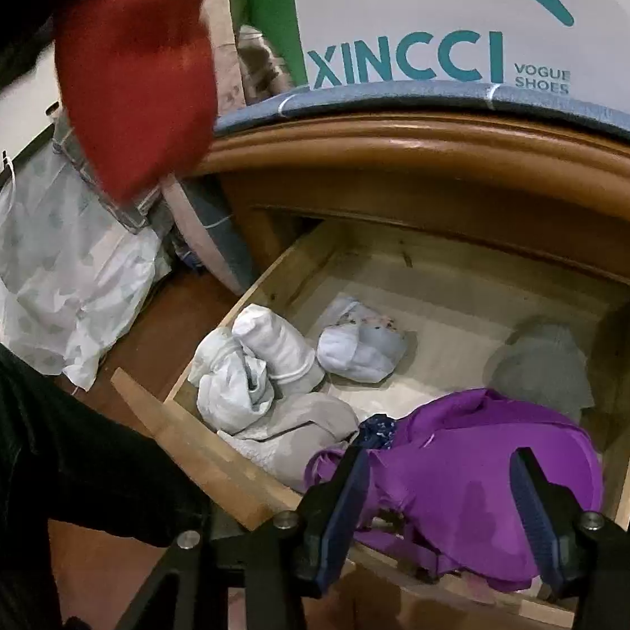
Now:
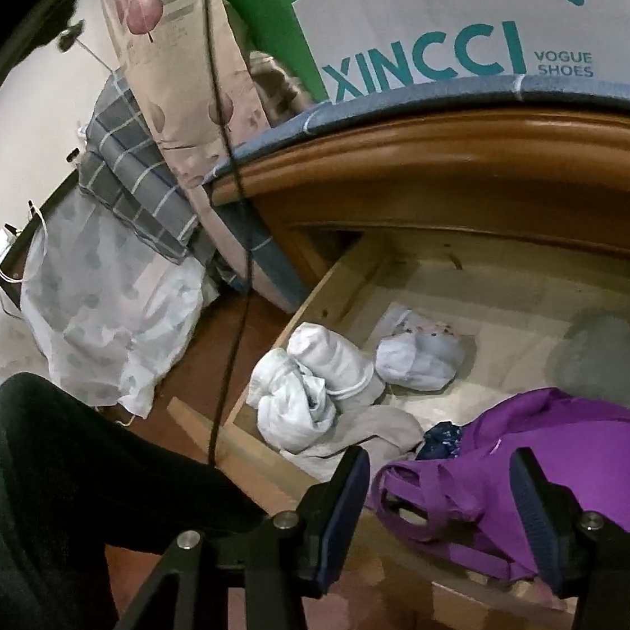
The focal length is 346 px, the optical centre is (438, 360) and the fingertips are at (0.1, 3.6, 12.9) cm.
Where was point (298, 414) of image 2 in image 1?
[237, 395]
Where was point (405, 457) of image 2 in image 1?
[339, 445]
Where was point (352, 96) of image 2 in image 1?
[330, 84]
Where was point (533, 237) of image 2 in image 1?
[486, 242]
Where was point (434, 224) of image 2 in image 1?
[392, 219]
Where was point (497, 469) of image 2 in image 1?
[429, 462]
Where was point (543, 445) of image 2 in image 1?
[477, 443]
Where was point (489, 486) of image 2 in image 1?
[421, 478]
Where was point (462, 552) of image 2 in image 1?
[391, 542]
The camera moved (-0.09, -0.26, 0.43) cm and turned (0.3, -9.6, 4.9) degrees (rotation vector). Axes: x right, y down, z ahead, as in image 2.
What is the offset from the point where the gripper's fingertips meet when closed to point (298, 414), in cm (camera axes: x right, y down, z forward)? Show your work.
Same point in image 1: (237, 395)
Lens distortion: too large to triangulate
Depth by eye: about 23.5 cm
Right of the camera: about -10.2 cm
Down from the camera: about 3.9 cm
From the fingertips = (right, down, depth) - fingertips = (-10.2, 3.9, 23.5) - (0.1, 3.6, 12.9) = (-10.3, 0.3, 10.6) cm
Between the fingers? no
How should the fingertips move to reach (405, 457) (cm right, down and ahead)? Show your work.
Same point in image 1: (339, 445)
Lens distortion: small
Corrected for the turn = (339, 445) rotated by (-0.3, 9.6, -4.9) degrees = (407, 450)
Shift in y = 450 - 457 = -7 px, too small to triangulate
Depth by eye: about 22.5 cm
Right of the camera: about -2.2 cm
Down from the camera: about 6.5 cm
From the fingertips = (right, down, depth) - fingertips = (-2.2, 6.5, 22.5) - (0.1, 3.6, 12.9) = (-2.3, 2.9, 9.6) cm
Between the fingers? no
